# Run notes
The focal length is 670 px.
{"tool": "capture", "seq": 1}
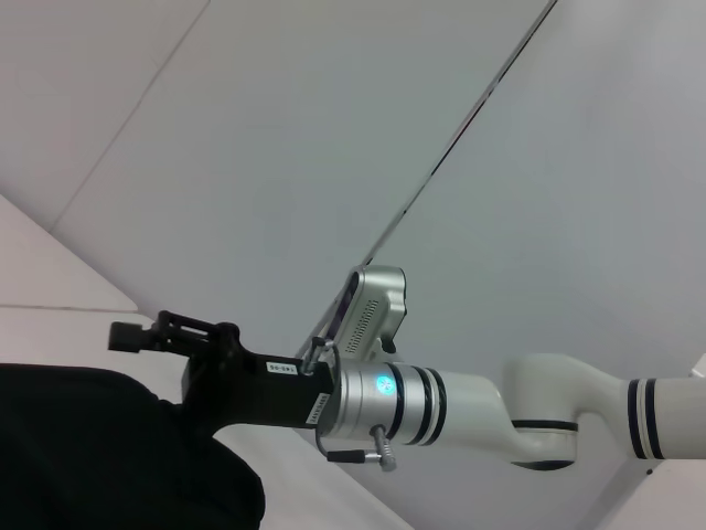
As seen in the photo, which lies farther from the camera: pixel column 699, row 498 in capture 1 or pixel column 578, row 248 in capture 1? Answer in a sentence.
Of pixel column 699, row 498 in capture 1 and pixel column 578, row 248 in capture 1, the one sitting further away is pixel column 699, row 498 in capture 1.
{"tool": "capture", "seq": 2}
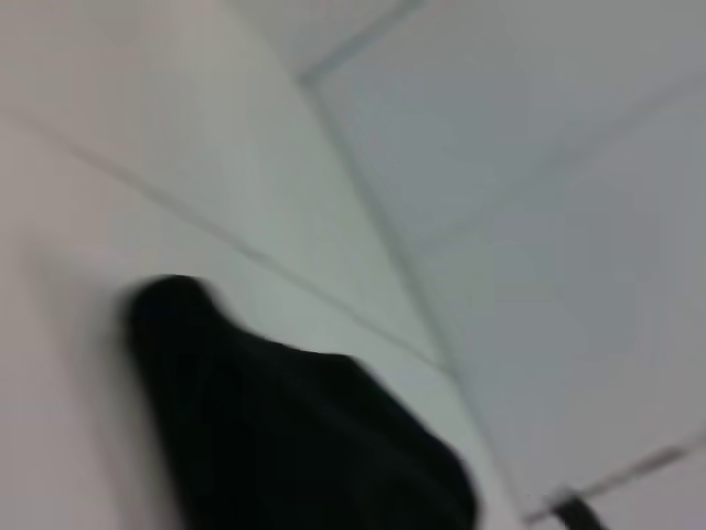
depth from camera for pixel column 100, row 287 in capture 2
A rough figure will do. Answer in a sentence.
Pixel column 100, row 287 in capture 2 lies at roughly 316 mm from the camera.
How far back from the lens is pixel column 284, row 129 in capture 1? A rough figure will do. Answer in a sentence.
From where the picture was taken, pixel column 284, row 129 in capture 1 is about 880 mm away.
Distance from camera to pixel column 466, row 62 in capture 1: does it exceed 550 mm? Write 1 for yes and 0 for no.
1
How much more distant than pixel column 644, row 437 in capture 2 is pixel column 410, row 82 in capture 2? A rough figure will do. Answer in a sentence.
The front-to-back separation from pixel column 644, row 437 in capture 2 back to pixel column 410, row 82 in capture 2 is 269 mm.
